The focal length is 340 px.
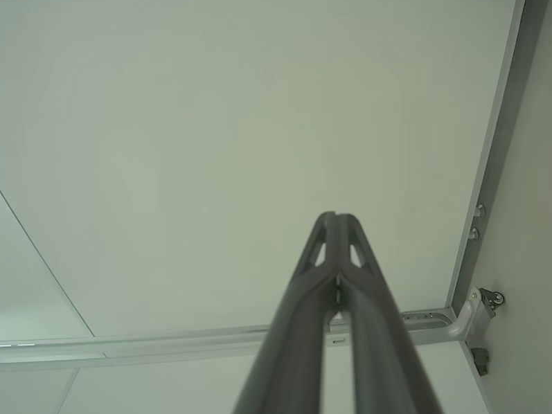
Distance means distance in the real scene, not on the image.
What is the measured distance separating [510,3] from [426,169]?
38.2 centimetres

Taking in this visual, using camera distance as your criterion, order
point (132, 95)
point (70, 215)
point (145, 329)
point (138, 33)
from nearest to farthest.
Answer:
1. point (138, 33)
2. point (132, 95)
3. point (70, 215)
4. point (145, 329)

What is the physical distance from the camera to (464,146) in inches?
29.53

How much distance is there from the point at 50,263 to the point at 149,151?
0.482 m

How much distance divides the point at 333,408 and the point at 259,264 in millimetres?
417

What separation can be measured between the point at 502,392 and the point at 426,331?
25.4cm

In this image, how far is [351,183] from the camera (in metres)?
0.826

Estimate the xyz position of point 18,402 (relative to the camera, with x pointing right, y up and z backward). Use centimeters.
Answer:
(-71.1, -54.3, -103.4)

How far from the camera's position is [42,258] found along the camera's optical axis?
39.82 inches

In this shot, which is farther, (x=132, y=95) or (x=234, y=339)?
(x=234, y=339)

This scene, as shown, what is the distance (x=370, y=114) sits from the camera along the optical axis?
725mm

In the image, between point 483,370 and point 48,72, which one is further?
point 483,370

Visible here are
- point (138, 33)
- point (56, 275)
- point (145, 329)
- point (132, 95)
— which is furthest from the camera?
point (145, 329)

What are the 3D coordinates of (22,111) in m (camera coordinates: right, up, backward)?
(-0.529, 0.201, -0.771)

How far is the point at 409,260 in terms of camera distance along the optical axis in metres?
0.959

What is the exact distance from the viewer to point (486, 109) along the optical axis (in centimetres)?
69.6

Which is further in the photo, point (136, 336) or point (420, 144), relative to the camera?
point (136, 336)

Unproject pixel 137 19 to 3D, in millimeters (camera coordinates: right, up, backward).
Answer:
(-258, 353, -660)

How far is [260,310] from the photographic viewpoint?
110.0 cm

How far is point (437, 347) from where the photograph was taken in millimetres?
949

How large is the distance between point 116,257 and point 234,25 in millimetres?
688

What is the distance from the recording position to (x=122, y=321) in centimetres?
115.2

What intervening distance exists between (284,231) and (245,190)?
0.158 meters
